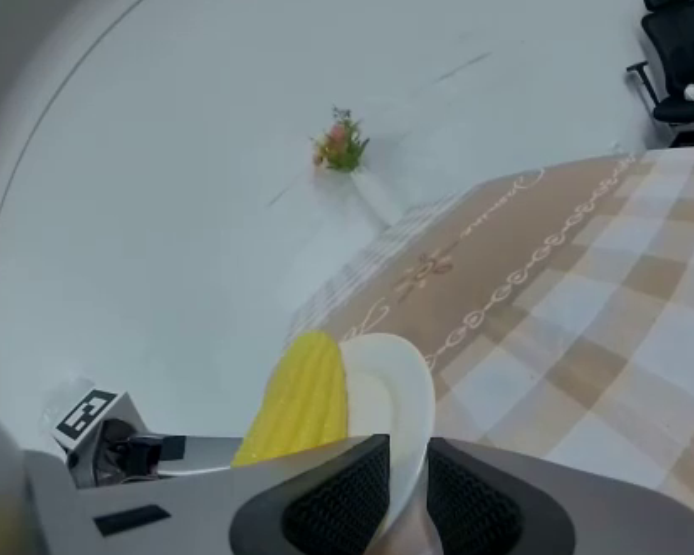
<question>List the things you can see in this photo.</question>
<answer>In view are a gripper, a yellow ear of corn, a white plate, a checked tablecloth, a vase of flowers, a black-and-white marker and part of a black chair.</answer>
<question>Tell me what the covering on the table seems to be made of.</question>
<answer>It seems to be made of fabric or a cloth-like material.</answer>
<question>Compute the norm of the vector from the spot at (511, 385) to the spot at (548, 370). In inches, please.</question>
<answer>0.8in</answer>
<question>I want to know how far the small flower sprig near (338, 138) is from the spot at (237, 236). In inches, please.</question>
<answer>17.1in</answer>
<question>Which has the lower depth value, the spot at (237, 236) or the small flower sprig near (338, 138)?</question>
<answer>the small flower sprig near (338, 138)</answer>
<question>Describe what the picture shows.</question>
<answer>A tilted view past a gripper's dark fingertips shows a yellow ear of corn on a white plate, on a table with a brown and white checked cloth, with flowers in a white vase against a pale wall and a black office chair in the corner.</answer>
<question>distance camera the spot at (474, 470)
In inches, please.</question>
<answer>2.4in</answer>
